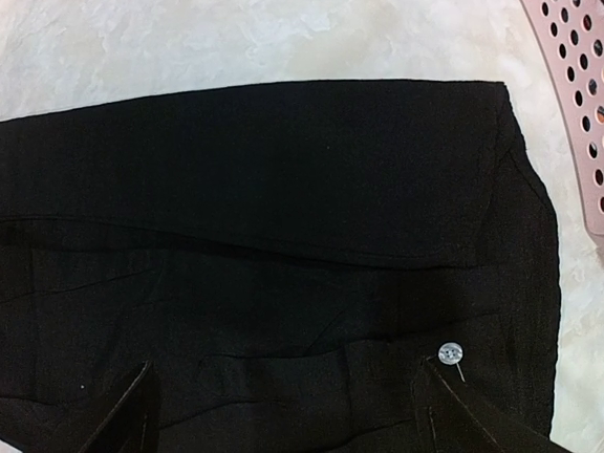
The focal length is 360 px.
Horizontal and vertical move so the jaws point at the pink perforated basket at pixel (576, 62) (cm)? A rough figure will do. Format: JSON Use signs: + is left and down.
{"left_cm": -16, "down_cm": -10}
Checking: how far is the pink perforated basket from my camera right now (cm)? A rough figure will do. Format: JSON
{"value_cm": 14}
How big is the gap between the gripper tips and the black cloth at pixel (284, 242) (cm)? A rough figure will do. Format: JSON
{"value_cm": 9}
